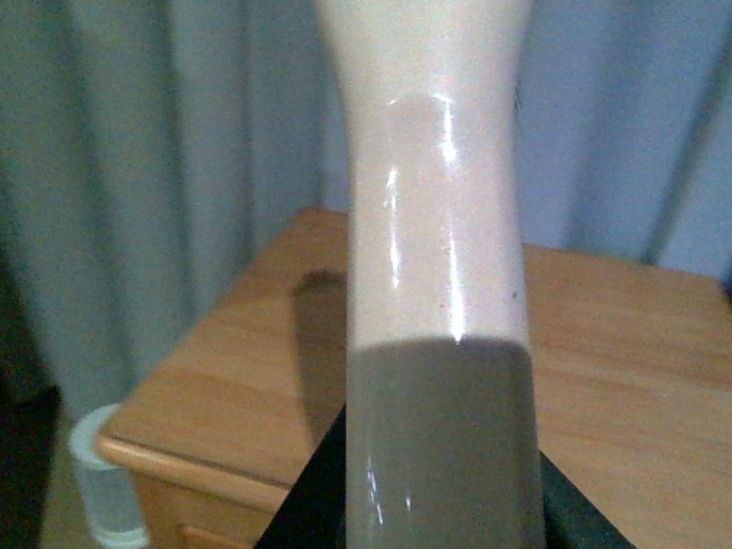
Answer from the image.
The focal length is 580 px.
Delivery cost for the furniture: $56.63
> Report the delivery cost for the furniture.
$56.63
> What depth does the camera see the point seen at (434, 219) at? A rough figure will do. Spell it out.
seventy-four millimetres
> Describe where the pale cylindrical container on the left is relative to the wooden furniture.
It is next to the front left corner of the wooden furniture.
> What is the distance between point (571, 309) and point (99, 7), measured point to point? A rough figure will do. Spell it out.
five hundred fifty-nine millimetres
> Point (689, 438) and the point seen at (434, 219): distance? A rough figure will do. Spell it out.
four hundred forty millimetres
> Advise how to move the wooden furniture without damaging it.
Lift it from underneath with a firm, even hold rather than dragging it across the floor.
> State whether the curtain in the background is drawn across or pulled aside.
It is drawn across, hanging in folds behind the furniture.
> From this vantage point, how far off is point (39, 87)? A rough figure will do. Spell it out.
six hundred twenty-one millimetres
